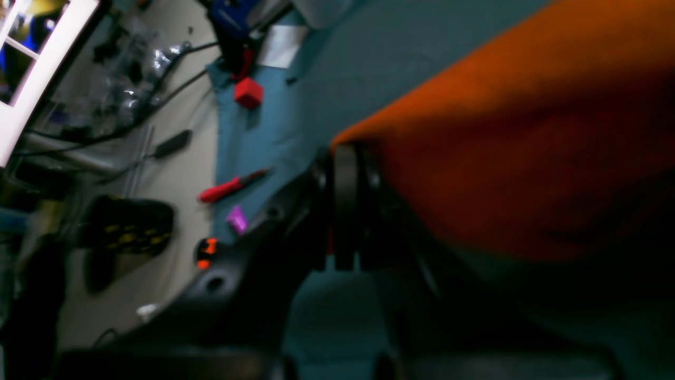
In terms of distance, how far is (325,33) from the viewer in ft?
1.291

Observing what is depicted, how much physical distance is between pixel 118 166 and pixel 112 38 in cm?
32.6

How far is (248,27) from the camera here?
18.29 inches

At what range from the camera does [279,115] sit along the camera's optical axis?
39.5 cm

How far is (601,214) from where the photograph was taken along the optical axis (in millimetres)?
159

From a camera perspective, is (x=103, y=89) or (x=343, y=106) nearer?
(x=343, y=106)

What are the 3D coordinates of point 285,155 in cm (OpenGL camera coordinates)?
(-7.3, 4.8, -36.3)

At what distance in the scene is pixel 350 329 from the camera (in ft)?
0.802

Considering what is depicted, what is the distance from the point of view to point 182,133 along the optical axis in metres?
0.533

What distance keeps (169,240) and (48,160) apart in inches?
18.70

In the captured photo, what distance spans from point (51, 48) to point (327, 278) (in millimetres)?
524

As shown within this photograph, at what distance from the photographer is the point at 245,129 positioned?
1.416 feet

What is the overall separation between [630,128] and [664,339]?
0.113 meters

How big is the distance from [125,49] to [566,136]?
95.3cm

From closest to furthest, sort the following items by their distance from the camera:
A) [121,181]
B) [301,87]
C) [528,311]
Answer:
1. [528,311]
2. [301,87]
3. [121,181]

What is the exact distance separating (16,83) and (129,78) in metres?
0.365

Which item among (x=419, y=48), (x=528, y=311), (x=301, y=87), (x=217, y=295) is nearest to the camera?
(x=217, y=295)

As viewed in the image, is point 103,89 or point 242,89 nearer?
point 242,89

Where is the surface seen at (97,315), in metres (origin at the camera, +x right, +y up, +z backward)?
(-0.444, -0.222, -0.510)

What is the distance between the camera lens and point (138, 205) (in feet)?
1.374

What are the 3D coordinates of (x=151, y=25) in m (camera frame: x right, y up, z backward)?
(-0.613, 0.534, -0.902)

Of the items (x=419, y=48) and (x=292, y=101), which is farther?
(x=292, y=101)

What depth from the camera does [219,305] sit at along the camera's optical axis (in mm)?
58
